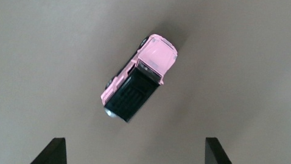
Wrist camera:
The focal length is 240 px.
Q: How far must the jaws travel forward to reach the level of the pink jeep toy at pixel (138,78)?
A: 15.2 cm.
